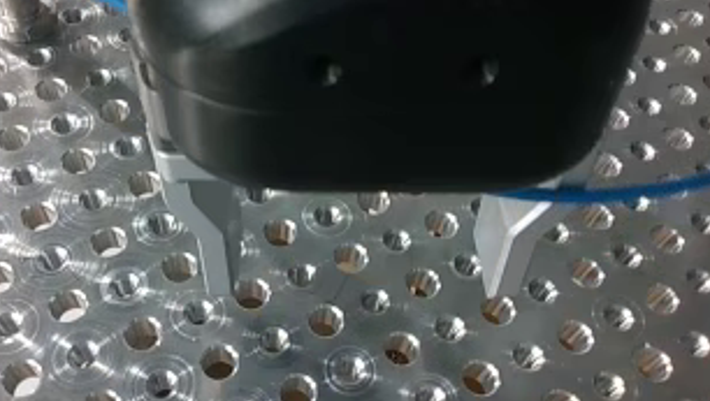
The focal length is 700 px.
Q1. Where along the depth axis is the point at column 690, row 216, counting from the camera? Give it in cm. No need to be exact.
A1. ~21 centimeters

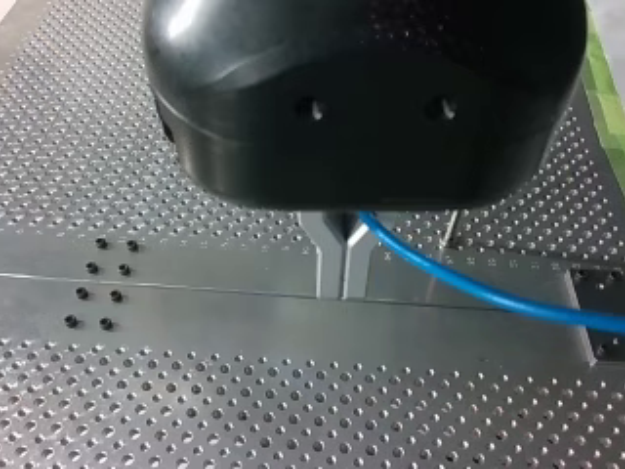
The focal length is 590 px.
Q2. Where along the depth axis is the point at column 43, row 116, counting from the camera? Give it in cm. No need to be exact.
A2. ~70 centimeters

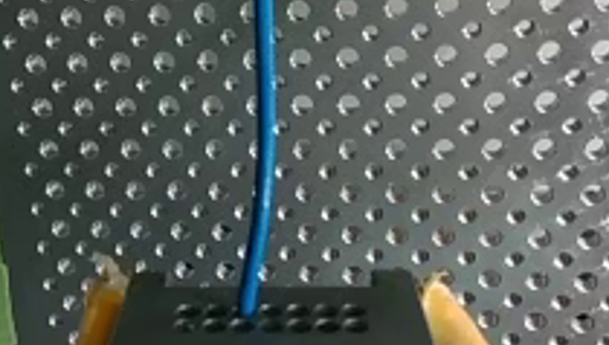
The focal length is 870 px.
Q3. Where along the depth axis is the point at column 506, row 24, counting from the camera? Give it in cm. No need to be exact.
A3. ~35 centimeters

